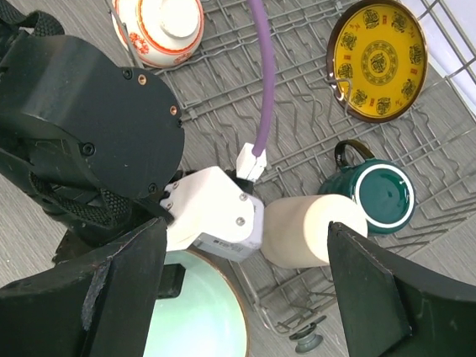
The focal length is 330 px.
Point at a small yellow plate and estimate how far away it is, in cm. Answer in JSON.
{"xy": [377, 48], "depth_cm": 41.3}
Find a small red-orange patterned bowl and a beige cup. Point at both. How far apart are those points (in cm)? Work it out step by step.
Small red-orange patterned bowl: pixel (161, 17), depth ≈ 36.0 cm
Beige cup: pixel (296, 221), depth ≈ 29.2 cm
Offset in the image plane ≈ 25.7 cm
Depth offset = 36.0 − 29.2 = 6.8 cm
Straight-line distance = √(offset in the image plane² + depth offset²) = √(25.7² + 6.8²) = 26.6 cm
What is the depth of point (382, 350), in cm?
8.7
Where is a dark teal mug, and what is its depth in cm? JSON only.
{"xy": [374, 183], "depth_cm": 35.1}
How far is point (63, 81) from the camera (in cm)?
12.3
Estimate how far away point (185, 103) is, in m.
0.429
